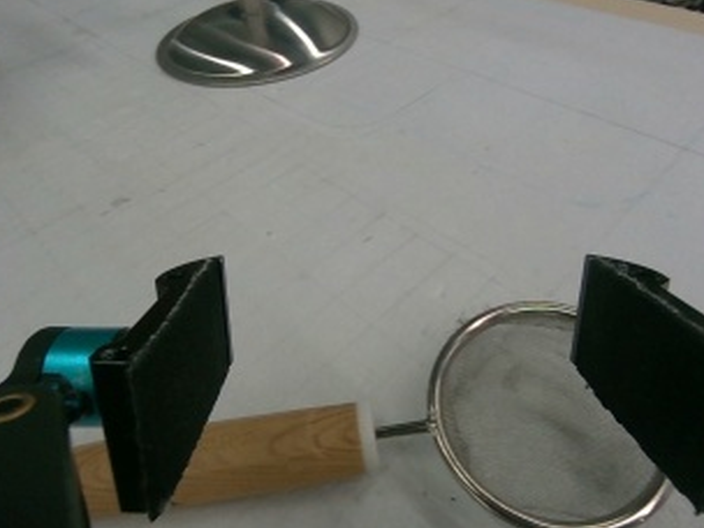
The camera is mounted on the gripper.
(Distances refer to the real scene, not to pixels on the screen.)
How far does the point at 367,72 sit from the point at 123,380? about 29.3 centimeters
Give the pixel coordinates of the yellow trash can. no yellow trash can visible
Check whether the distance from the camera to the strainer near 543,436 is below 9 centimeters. no
